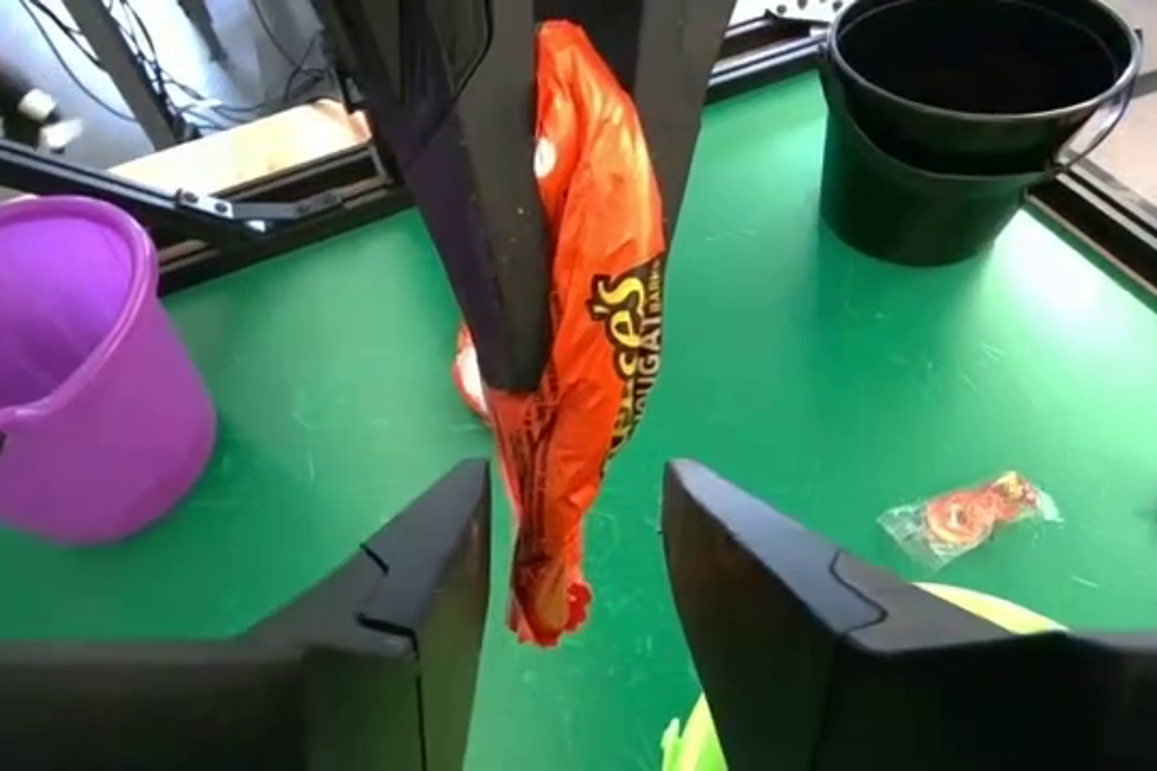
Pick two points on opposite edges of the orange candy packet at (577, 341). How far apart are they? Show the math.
Real span: about 7.6 cm
Edges: (536, 642), (614, 78)
Apparent span = sqrt((614 - 536)^2 + (642 - 78)^2) = 569 px
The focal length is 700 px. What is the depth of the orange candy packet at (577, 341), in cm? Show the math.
Depth = focal length * real span / apparent span = 700 * 7.6 / 569 = 9.3 cm
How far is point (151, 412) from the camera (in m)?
0.33
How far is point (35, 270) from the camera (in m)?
0.37
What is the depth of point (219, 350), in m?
0.46
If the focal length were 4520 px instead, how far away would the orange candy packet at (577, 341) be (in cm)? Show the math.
Depth = focal length * real span / apparent span = 4520 * 7.6 / 569 = 60.4 cm
